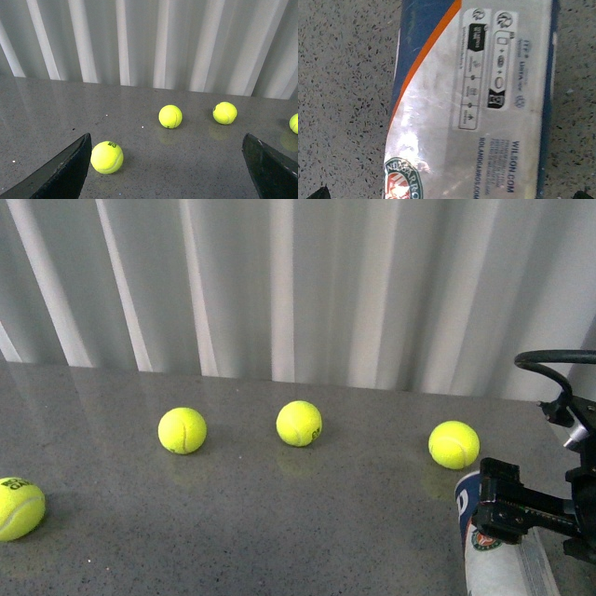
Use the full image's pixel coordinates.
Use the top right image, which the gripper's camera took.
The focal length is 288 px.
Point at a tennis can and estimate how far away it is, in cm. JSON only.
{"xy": [479, 137], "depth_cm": 9.3}
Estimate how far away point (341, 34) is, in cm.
19.4
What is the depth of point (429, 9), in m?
0.10
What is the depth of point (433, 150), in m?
0.10
